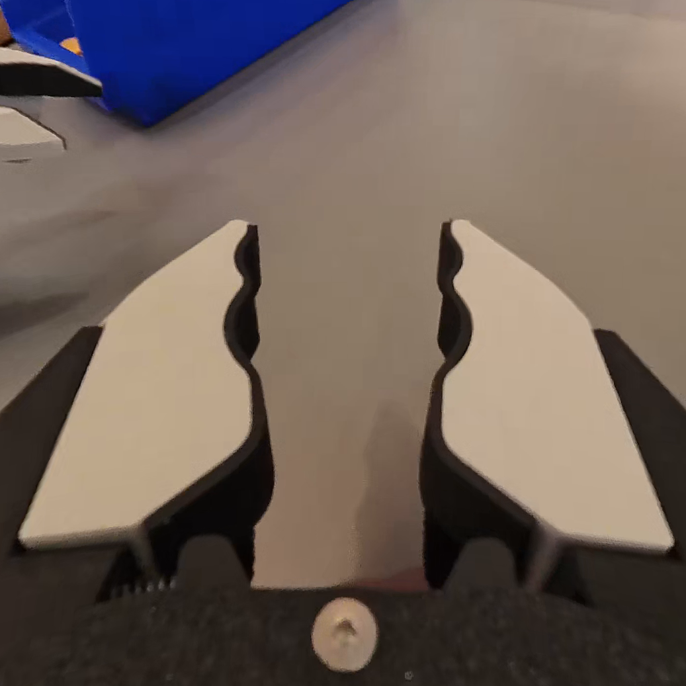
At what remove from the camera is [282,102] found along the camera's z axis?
350 mm

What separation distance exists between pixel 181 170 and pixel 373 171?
0.439ft

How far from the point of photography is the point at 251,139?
0.333m

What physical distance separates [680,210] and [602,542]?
20.1cm

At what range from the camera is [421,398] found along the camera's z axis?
19.8 centimetres

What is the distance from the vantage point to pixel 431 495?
80 millimetres

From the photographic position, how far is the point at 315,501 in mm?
188

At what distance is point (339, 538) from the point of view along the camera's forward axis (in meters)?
0.179

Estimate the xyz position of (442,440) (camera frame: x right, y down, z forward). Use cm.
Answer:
(1.3, 1.2, 7.5)

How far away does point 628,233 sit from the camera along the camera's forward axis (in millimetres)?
214

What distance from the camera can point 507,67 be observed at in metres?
0.306

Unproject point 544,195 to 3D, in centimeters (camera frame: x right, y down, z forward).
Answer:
(9.3, -7.0, 23.8)

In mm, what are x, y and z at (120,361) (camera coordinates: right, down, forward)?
(-35, 2, 86)

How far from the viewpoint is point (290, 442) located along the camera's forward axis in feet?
0.663

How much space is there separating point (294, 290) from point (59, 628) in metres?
0.196
